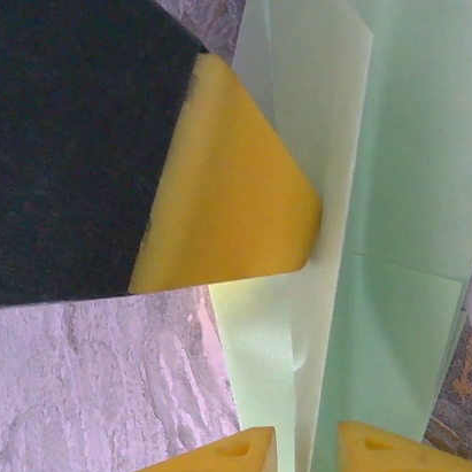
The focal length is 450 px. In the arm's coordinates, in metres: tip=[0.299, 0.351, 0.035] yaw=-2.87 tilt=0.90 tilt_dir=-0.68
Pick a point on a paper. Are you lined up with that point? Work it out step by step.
Paper: at (426, 172)
Going straight down, the gripper lands at: (347, 438)
Gap right in the image: about 0.026 m
Gap up in the image: about 0.059 m
Image right, in the arm's axes = (cos(yaw), sin(yaw)) = (cos(-2.87), sin(-2.87)) = (-0.963, -0.268)
Image up, in the arm's axes = (-sin(yaw), cos(yaw)) = (0.268, -0.963)
Move = gap right * image right + gap up * image up = 0.026 * (-0.963, -0.268) + 0.059 * (0.268, -0.963) = (-0.009, -0.064) m
Goal = tip + move = (0.299, 0.351) + (-0.009, -0.064) = (0.290, 0.287) m
Length of the move = sqrt((-0.009)^2 + (-0.064)^2) = 0.065 m
Lined up (within 0.02 m)? 0.065 >= 0.02, so no
